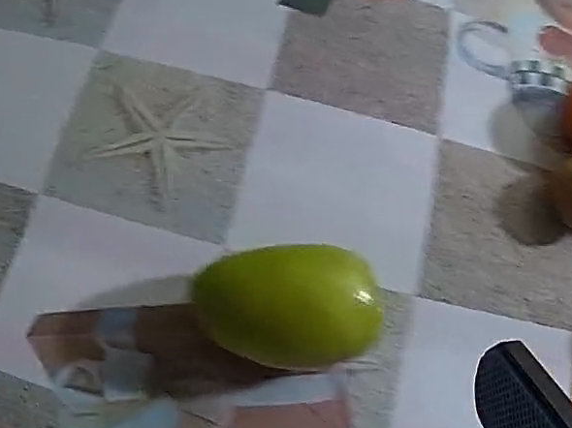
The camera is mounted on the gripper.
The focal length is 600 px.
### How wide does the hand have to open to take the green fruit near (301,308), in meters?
0.035 m.

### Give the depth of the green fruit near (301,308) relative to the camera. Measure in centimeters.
15.7 cm.

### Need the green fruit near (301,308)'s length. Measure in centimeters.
5.3 cm.

